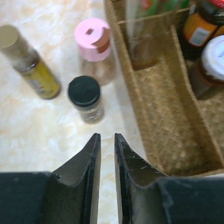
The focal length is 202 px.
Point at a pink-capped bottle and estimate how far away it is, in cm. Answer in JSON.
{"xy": [95, 51], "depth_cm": 26.1}
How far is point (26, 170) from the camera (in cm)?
32.2
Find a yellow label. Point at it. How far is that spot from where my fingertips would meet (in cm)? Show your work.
Where the fingertips would meet: at (107, 138), depth ≈ 14.9 cm
Yellow label: at (42, 81), depth ≈ 28.7 cm
Ahead = object depth - fingertip depth = 28.7 - 14.9 = 13.8 cm
Right of the fingertips ≈ -9.3 cm
Down from the fingertips ≈ -6.3 cm
Total distance = sqrt(ahead^2 + right^2 + down^2) = sqrt(13.8^2 + (-9.3)^2 + (-6.3)^2) = 17.8 cm
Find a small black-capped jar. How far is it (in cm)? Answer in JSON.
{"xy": [85, 96], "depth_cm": 24.0}
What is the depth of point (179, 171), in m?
0.31
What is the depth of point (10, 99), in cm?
35.5
